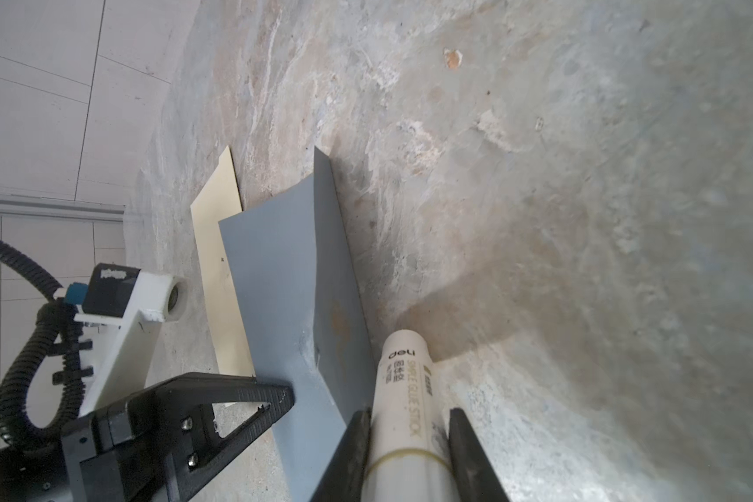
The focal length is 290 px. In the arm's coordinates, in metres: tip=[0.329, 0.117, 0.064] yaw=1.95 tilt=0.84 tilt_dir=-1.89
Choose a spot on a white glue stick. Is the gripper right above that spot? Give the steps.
White glue stick: pixel (409, 466)
Where the gripper would land: (472, 380)
Gap right in the picture ≈ 0.019 m (as if seen from straight overhead; perspective puts the point's pixel left of the landing spot)
Gap up in the picture ≈ 0.004 m
Picture right, in the arm's axes = (cos(yaw), sin(yaw)) = (cos(1.95), sin(1.95)) = (-0.370, 0.929)
Picture up, in the arm's axes = (-sin(yaw), cos(yaw)) = (-0.929, -0.370)
Move = gap right × picture right + gap up × picture up = 0.019 × (-0.370, 0.929) + 0.004 × (-0.929, -0.370) = (-0.011, 0.016) m
Goal = tip + move = (0.329, 0.117) + (-0.011, 0.016) = (0.318, 0.133) m
Length of the move = √((-0.011)² + 0.016²) = 0.019 m
Lined up (within 0.02 m)? 0.019 < 0.02, so yes
